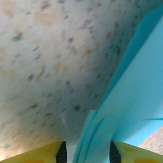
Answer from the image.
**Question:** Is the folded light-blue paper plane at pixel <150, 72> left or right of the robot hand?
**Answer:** right

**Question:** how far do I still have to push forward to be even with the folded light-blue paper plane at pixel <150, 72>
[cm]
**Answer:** ~1.7 centimeters

